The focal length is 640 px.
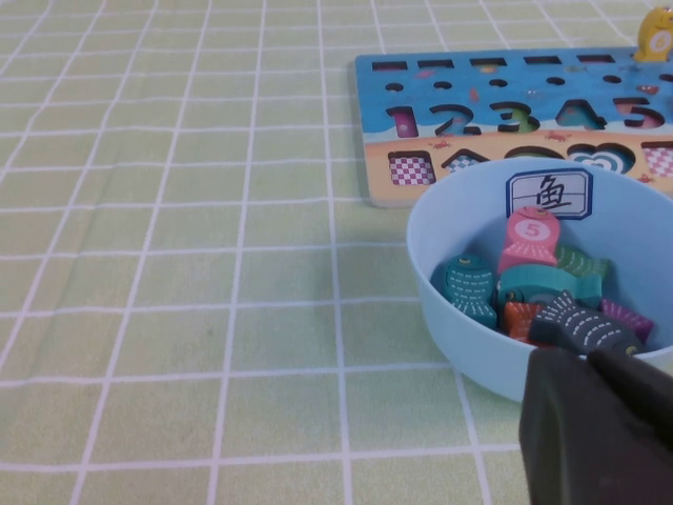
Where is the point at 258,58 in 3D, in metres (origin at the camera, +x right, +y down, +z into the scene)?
(-0.061, -0.153, 0.490)

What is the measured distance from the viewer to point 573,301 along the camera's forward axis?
0.255m

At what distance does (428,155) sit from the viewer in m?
0.375

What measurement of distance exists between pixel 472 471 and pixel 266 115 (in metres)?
0.276

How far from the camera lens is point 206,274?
310 millimetres

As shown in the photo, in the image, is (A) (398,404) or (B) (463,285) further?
(B) (463,285)

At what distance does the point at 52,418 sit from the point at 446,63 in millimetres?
355

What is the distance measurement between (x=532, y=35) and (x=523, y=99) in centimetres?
12.1

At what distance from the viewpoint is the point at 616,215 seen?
0.288m

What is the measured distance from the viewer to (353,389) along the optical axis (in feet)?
0.846

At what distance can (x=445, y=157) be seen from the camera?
37.3 centimetres

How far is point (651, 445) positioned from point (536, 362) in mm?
35

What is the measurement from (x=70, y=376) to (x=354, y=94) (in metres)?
0.271

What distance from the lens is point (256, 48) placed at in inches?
19.80

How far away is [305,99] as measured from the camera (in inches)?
17.35

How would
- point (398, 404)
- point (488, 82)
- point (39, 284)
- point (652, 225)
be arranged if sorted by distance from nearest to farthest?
point (398, 404), point (652, 225), point (39, 284), point (488, 82)

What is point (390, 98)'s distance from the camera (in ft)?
1.400

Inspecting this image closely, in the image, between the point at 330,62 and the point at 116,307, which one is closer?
the point at 116,307

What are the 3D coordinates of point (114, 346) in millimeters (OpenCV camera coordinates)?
(-96, 38, 277)

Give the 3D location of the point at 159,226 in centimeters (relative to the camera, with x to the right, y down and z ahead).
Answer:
(-9.4, -1.7, 33.8)

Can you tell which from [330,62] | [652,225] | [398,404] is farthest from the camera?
[330,62]

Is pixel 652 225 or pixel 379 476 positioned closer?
pixel 379 476

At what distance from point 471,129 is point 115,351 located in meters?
0.246
